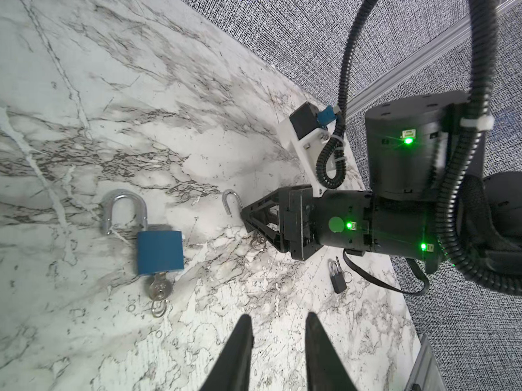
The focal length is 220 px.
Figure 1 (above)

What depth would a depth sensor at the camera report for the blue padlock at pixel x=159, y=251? 7.9 inches
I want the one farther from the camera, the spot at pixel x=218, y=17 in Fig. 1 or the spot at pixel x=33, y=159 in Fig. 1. The spot at pixel x=218, y=17 in Fig. 1
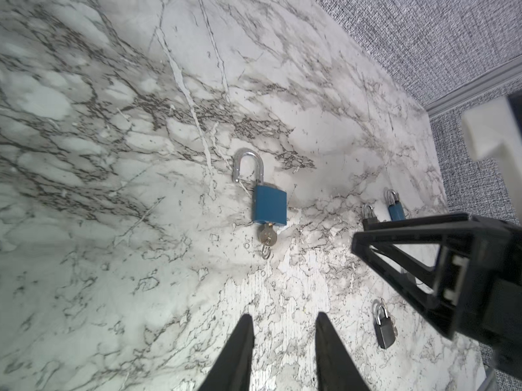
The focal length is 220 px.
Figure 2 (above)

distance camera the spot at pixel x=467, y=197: 23.4 inches
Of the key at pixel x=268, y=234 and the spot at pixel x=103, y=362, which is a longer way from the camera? The key at pixel x=268, y=234
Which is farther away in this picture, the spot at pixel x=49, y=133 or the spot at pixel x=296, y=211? The spot at pixel x=296, y=211
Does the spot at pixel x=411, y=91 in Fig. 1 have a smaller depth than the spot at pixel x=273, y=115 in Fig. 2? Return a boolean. False
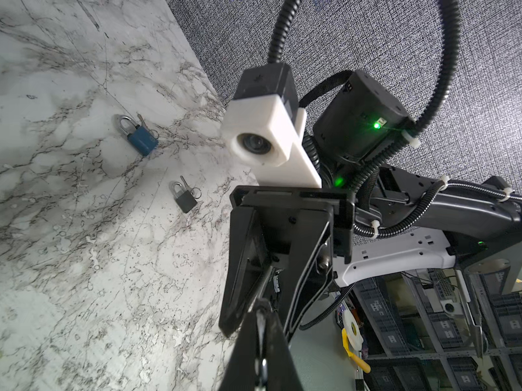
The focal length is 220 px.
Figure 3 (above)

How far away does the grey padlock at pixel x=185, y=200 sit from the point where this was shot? 14.8 inches
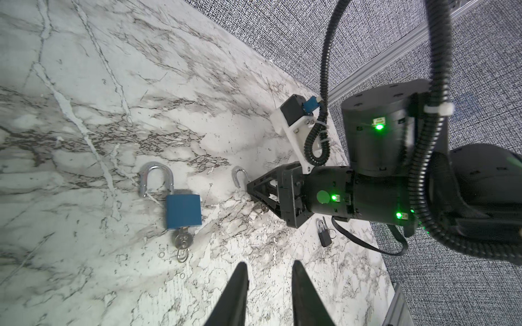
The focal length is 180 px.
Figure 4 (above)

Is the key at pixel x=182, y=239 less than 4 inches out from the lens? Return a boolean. False
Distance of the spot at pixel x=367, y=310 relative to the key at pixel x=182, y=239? 18.3 inches
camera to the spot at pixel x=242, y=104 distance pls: 14.5 inches
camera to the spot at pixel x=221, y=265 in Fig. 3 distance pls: 15.6 inches
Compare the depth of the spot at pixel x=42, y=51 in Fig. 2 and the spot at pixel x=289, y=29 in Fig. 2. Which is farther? The spot at pixel x=289, y=29 in Fig. 2
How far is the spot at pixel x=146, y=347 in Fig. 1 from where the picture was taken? 7.1 inches
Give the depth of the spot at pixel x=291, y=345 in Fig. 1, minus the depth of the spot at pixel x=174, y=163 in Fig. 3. -4.9 inches
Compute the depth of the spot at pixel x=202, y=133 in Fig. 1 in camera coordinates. 12.0 inches
